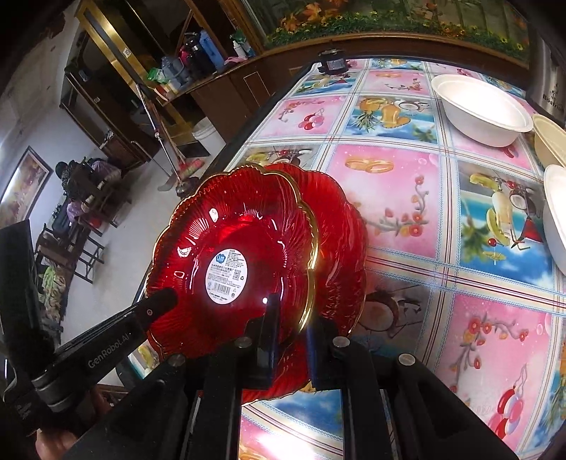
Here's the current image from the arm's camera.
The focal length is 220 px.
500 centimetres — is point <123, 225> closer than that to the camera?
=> yes
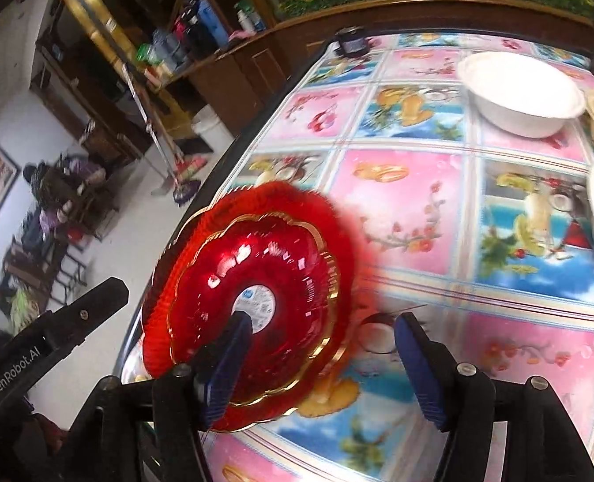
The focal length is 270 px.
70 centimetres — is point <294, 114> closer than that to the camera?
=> yes
